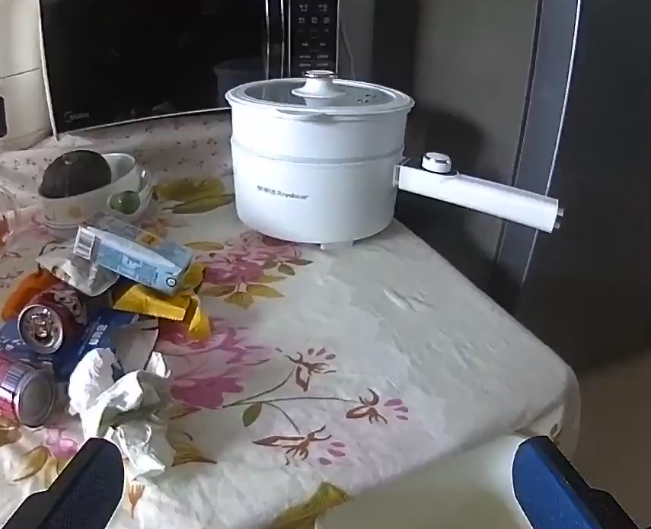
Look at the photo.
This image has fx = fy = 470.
is the spot at x=24, y=215 further away than 37 cm from cam
(Y/N) Y
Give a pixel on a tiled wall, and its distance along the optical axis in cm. not in frame
Of the two, the light blue carton and the spot at x=112, y=44, which is closest to the camera? the light blue carton
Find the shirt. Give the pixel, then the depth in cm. shirt not found
